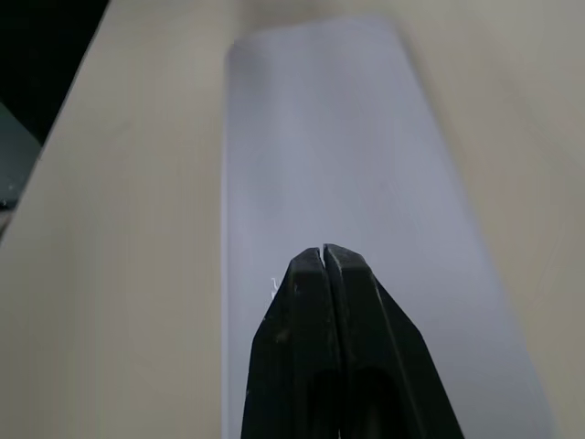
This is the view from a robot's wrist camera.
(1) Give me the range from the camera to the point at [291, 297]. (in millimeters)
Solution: Looks like 70 mm.
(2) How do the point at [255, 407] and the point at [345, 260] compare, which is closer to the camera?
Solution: The point at [255, 407] is closer to the camera.
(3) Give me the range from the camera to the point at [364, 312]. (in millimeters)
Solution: 66 mm or so.
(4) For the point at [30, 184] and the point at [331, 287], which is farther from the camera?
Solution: The point at [30, 184] is farther.
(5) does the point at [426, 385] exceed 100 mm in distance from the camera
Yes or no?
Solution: No
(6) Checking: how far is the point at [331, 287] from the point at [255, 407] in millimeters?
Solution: approx 28 mm
